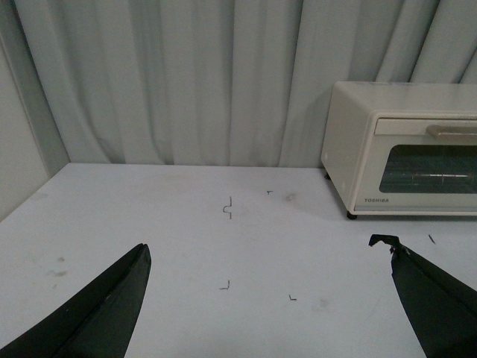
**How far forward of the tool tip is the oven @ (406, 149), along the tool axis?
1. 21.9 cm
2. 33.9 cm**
2

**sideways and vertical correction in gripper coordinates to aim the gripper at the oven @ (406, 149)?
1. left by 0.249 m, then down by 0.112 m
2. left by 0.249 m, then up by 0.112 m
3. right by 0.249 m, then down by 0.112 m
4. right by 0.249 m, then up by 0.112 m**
3

